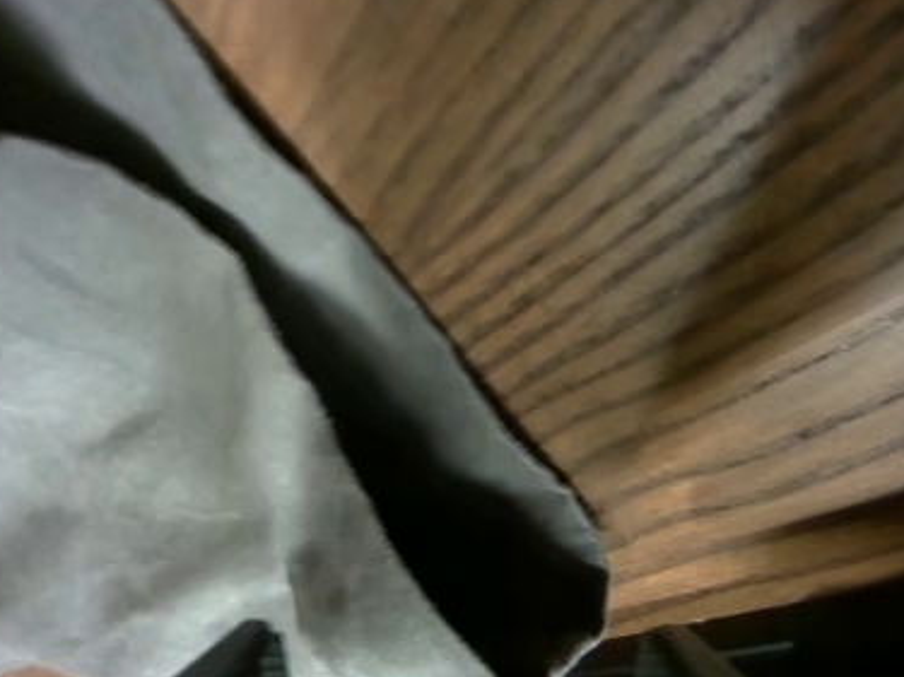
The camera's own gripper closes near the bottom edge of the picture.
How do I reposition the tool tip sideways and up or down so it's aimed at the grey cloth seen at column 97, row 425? Move the gripper 54 mm to the left and 16 mm up.
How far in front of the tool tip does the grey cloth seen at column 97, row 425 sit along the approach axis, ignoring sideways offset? Approximately 30 mm.
